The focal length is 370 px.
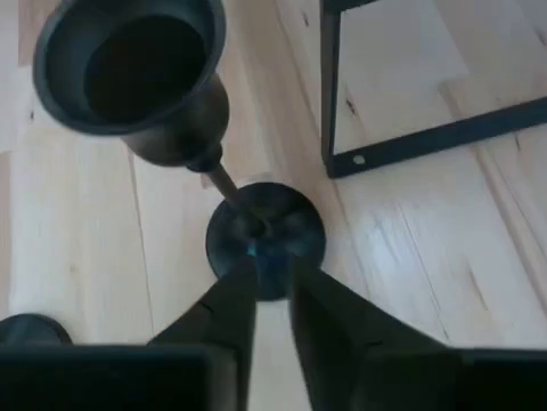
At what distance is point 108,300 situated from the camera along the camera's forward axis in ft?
0.717

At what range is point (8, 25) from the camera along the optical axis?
0.984ft

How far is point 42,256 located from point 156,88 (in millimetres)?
205

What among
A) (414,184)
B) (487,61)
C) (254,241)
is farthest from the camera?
(487,61)

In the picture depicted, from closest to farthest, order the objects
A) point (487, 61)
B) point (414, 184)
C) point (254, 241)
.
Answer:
point (254, 241) < point (414, 184) < point (487, 61)

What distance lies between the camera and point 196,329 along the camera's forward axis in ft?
0.203

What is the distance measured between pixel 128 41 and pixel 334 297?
0.237 feet

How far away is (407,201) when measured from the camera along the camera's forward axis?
22.0 centimetres

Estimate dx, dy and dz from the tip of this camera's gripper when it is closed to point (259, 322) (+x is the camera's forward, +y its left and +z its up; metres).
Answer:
(0.097, 0.008, -0.046)

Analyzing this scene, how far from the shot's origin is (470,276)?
205 mm

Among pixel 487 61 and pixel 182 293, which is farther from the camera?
pixel 487 61

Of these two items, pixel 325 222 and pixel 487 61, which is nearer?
pixel 325 222

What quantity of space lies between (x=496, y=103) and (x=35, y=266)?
308 millimetres

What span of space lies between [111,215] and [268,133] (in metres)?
0.117

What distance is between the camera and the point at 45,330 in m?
0.210

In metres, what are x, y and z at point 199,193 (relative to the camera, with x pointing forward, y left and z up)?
(0.234, 0.048, 0.008)

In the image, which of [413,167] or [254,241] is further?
[413,167]

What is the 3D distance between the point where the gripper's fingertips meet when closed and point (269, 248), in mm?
94

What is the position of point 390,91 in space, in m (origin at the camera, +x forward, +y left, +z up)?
(0.244, -0.074, 0.072)

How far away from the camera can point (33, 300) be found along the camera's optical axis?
223 mm

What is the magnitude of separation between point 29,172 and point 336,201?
0.218 metres

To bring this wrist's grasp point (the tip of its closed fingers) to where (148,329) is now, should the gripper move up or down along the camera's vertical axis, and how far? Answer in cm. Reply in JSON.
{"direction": "down", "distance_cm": 5.4}

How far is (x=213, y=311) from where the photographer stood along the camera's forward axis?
69 mm

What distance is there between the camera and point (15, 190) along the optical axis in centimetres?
24.9

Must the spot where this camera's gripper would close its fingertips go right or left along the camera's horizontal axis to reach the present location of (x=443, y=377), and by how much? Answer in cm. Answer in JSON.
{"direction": "right", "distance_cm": 1.7}

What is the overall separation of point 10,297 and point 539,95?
35.1 cm

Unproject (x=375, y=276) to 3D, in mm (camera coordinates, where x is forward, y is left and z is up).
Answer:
(209, -55, -39)
